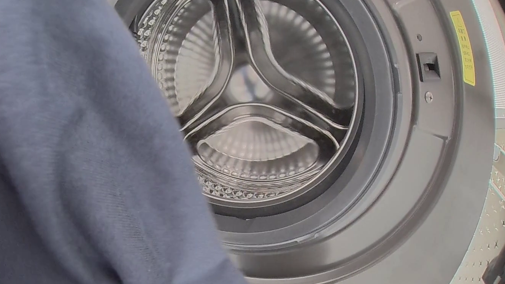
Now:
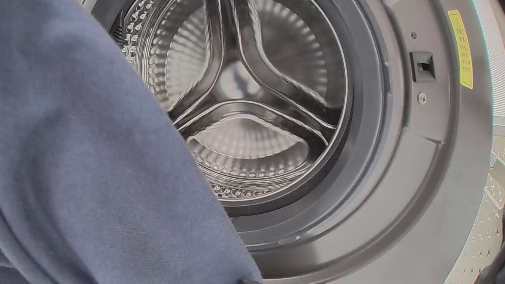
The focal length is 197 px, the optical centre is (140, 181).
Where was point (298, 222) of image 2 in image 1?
[313, 221]
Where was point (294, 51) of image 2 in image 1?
[301, 53]
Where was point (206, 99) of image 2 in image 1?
[216, 103]
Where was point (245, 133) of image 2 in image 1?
[255, 135]
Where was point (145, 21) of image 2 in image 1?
[154, 27]
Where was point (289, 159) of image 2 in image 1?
[299, 160]
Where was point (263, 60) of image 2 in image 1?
[271, 63]
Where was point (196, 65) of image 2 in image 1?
[204, 69]
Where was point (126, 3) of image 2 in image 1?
[141, 9]
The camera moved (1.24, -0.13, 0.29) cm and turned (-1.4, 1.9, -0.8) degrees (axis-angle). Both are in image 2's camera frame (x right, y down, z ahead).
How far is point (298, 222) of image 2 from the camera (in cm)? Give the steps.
Match in image 1: (313, 221)
Lens distortion: too large to triangulate
Depth by eye ≈ 14.6 cm
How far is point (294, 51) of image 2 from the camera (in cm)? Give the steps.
Match in image 1: (301, 53)
Lens distortion: too large to triangulate
Depth by eye ≈ 26.8 cm
